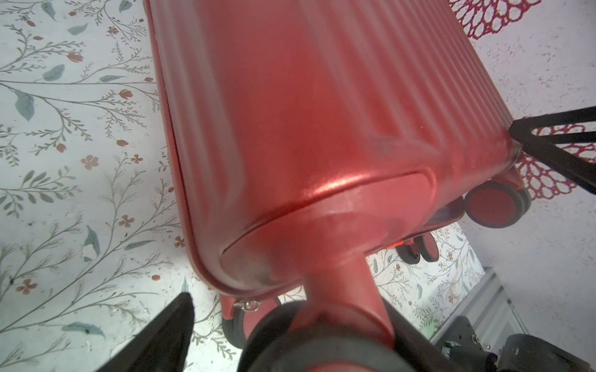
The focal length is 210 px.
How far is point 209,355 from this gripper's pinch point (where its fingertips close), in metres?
0.191

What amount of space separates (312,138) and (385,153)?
0.091 ft

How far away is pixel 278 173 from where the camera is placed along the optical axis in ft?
0.219

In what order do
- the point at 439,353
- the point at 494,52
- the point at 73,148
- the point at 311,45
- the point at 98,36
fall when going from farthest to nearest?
the point at 494,52 → the point at 98,36 → the point at 73,148 → the point at 311,45 → the point at 439,353

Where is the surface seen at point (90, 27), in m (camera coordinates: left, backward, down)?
(0.277, -0.300, -0.213)

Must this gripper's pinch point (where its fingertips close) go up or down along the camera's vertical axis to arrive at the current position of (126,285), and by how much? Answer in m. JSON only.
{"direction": "down", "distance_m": 0.048}

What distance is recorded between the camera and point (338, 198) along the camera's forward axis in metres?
0.065

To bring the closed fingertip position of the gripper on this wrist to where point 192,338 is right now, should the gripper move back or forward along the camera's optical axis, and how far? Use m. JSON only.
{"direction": "forward", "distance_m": 0.126}

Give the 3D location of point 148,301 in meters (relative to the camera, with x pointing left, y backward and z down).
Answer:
(0.140, -0.217, 0.114)

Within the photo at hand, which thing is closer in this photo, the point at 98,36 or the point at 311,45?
the point at 311,45

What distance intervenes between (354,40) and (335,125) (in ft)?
0.187

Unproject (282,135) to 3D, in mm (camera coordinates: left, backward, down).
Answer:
(1, -71, -16)

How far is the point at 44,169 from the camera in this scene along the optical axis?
22.2 centimetres

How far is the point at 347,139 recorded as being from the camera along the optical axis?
71mm

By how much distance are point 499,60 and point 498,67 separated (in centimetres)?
1.4

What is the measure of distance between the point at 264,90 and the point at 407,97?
0.255 feet

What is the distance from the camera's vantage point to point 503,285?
0.510 m

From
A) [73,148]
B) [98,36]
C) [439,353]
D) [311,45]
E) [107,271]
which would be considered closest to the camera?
[439,353]

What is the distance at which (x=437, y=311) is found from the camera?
0.389m

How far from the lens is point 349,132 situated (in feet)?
0.240

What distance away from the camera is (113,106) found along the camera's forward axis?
10.78 inches

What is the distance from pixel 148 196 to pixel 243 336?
0.186m

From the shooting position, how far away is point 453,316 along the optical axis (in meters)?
0.403

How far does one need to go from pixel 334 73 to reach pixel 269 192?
5.5 centimetres

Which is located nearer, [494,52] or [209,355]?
[209,355]

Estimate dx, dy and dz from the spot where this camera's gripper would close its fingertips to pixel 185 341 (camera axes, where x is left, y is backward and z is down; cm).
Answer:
(4.1, 0.7, 1.2)
